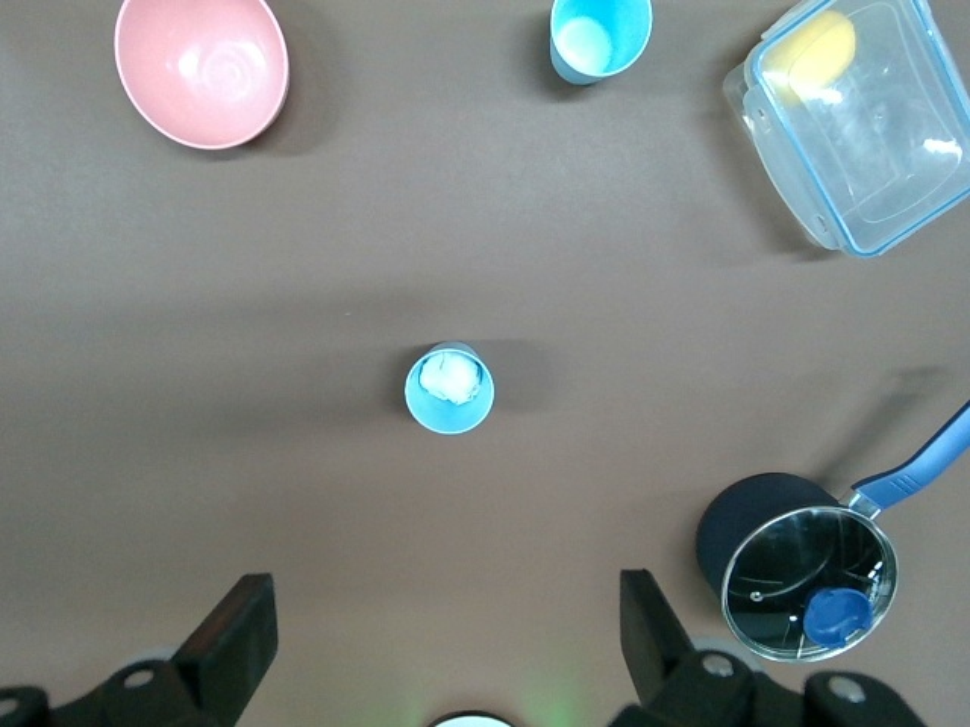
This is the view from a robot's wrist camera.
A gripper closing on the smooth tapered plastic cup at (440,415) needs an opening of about 8 cm.
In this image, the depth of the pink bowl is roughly 50 cm.
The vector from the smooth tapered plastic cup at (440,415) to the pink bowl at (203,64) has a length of 37 cm.
